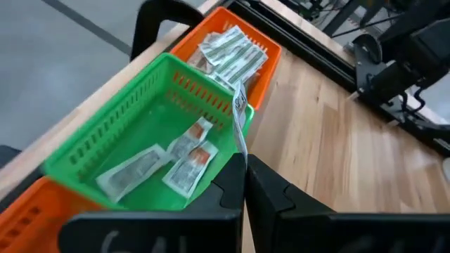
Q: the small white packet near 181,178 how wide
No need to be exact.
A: 0.03 metres.
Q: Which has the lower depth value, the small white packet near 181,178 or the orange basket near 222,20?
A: The small white packet.
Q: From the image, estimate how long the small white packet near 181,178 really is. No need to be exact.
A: 0.06 metres.
